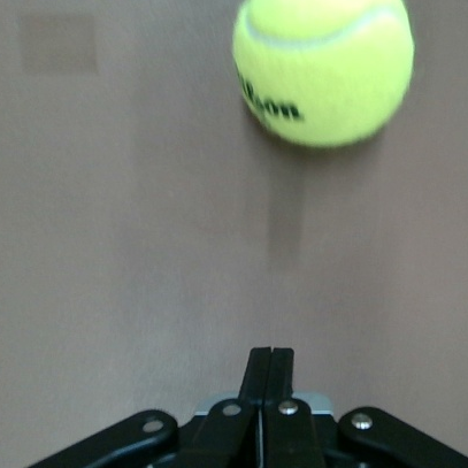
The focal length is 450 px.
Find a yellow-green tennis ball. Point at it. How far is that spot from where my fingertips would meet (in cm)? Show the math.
Where the fingertips would meet: pixel (272, 374), depth ≈ 16.4 cm
Yellow-green tennis ball: pixel (323, 45), depth ≈ 14.4 cm
Ahead = object depth − fingertip depth = 14.4 − 16.4 = -2.0 cm
Right of the fingertips ≈ 1.8 cm
Down from the fingertips ≈ -11.4 cm
Straight-line distance = √(ahead² + right² + down²) = √((-2.0)² + 1.8² + (-11.4)²) = 11.7 cm
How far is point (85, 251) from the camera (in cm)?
19.9
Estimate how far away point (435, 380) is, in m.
0.24
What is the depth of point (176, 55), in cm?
19.2
